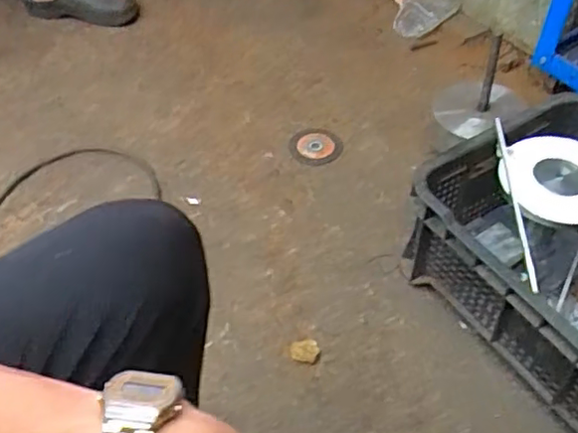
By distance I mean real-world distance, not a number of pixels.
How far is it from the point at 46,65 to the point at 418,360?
1.04m

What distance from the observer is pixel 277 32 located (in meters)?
1.39

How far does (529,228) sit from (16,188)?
0.86m

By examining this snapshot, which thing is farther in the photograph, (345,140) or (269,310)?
(345,140)

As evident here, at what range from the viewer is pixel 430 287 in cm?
92.6

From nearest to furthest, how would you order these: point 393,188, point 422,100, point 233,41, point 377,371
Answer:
point 377,371
point 393,188
point 422,100
point 233,41

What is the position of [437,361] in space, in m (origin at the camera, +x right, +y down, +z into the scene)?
(0.206, 0.203, 0.864)

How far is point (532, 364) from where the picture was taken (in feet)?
2.62

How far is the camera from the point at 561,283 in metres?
0.92

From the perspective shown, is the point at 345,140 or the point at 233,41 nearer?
the point at 345,140

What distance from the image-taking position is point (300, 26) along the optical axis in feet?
4.66

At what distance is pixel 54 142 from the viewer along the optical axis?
116.7cm

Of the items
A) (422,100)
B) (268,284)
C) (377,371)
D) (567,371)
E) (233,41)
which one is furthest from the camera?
(233,41)

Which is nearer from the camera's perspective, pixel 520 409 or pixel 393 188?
pixel 520 409

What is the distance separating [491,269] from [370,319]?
21.8 cm

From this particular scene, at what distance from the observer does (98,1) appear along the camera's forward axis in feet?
4.55

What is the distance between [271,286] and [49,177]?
0.46m

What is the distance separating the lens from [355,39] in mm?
1450

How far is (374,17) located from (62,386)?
4.491 feet

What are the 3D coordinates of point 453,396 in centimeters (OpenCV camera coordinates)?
(21.8, 24.0, 82.4)

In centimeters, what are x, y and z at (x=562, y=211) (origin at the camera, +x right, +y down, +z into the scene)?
(37.4, -0.7, 84.7)

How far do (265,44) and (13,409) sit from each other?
3.875 feet

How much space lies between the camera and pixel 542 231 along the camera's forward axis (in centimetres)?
93.0
